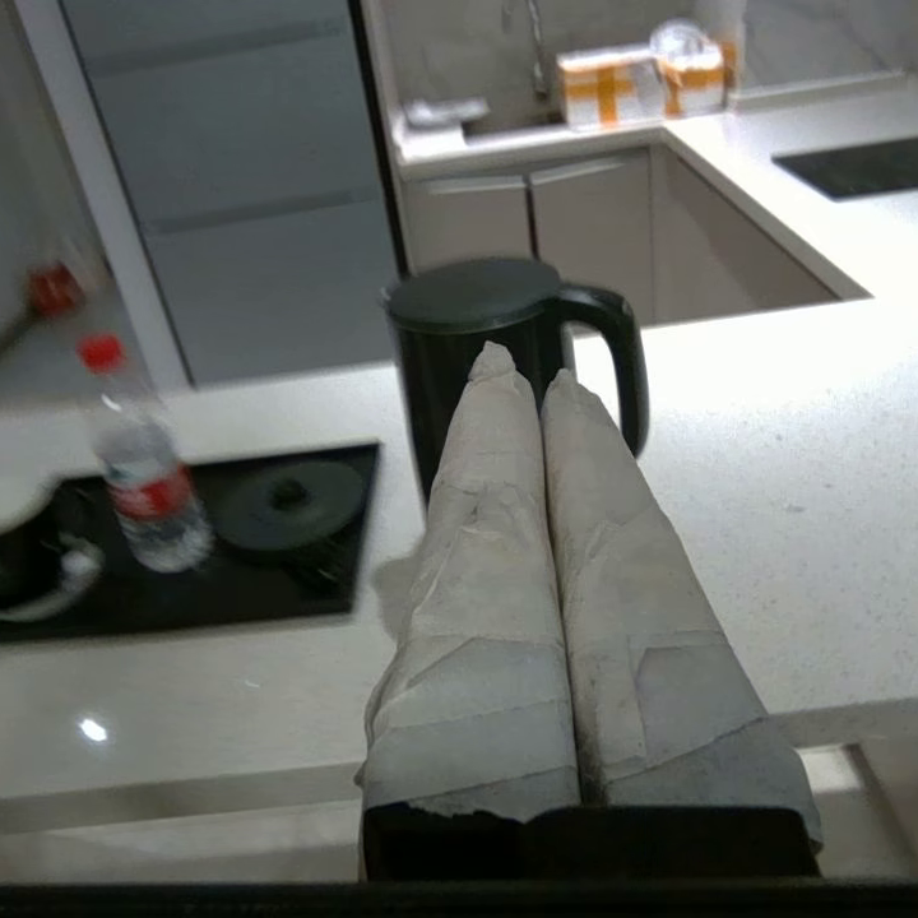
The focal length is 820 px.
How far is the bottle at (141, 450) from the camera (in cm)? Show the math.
True size ≈ 5.8 cm
Edge pixels: (102, 467), (171, 438)
Apparent size = √((171 - 102)² + (467 - 438)²) = 75 px
Depth = focal length × true size / apparent size = 820 × 5.8 / 75 = 63.4 cm
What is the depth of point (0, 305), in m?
3.613
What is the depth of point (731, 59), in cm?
200.0
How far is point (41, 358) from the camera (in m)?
3.457
